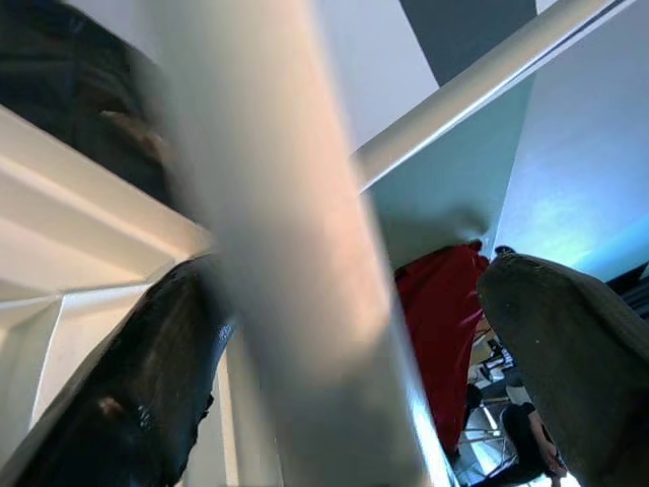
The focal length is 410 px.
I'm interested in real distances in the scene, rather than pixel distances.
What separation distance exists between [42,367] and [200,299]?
170 millimetres

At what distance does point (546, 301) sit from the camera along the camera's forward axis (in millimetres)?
78

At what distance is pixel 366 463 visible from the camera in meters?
0.070

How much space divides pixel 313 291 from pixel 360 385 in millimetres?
18

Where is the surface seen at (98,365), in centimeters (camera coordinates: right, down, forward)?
(-3.4, 1.8, 6.1)

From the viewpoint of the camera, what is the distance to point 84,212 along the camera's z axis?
262 millimetres

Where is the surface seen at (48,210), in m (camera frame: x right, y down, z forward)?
(-0.166, -0.020, 0.245)

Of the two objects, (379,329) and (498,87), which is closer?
(379,329)

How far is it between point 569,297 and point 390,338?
1.28 inches

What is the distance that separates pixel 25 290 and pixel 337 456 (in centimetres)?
20.8

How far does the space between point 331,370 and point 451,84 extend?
33.4 cm

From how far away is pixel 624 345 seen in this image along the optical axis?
6.2cm

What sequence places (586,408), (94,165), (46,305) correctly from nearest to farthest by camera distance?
(586,408) < (46,305) < (94,165)

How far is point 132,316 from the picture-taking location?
0.228 feet

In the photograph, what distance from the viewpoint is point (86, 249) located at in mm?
259

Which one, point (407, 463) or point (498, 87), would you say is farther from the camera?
point (498, 87)

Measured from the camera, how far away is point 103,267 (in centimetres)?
26.3

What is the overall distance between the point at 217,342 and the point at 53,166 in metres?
0.248

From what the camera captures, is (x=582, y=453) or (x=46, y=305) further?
(x=46, y=305)

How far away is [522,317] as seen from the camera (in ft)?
0.273

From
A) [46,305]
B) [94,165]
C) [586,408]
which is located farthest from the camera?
[94,165]

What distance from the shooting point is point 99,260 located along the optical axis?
0.867ft

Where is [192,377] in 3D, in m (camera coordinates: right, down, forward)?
(-0.023, 0.022, 0.069)
